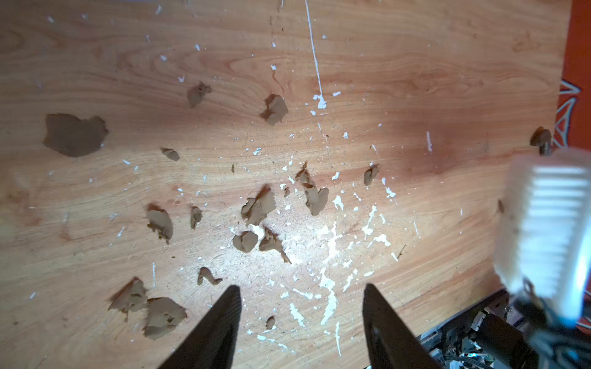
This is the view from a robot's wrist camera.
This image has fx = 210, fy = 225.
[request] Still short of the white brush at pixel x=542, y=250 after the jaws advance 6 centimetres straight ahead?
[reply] No.
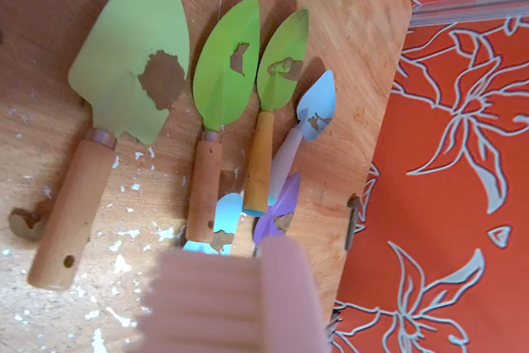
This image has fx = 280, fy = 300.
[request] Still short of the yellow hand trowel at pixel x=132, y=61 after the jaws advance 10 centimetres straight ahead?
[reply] Yes.
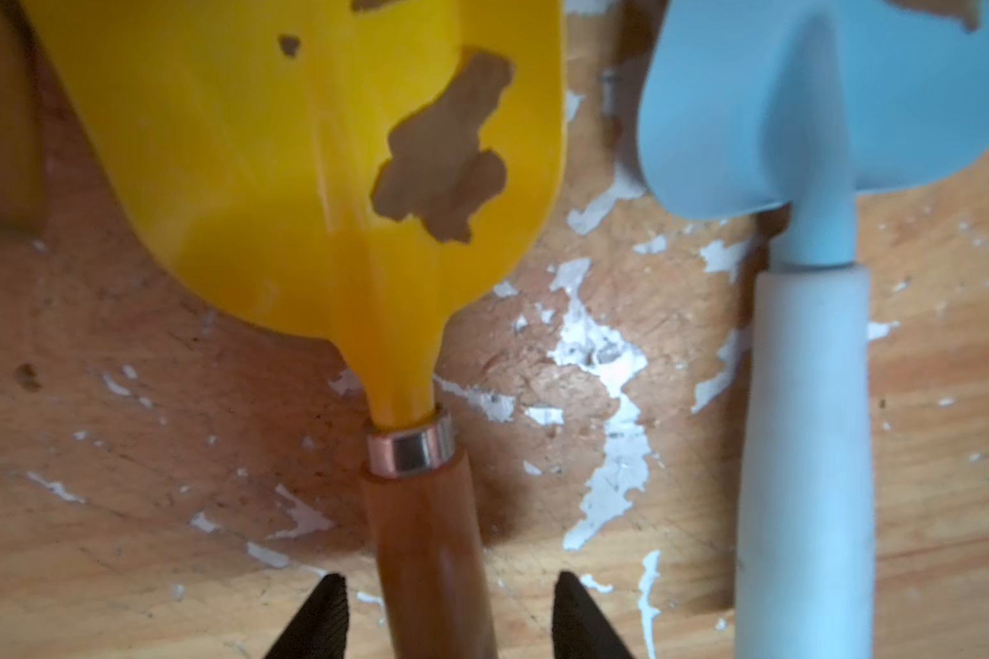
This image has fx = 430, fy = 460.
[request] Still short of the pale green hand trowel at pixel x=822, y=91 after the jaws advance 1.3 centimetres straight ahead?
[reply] Yes.
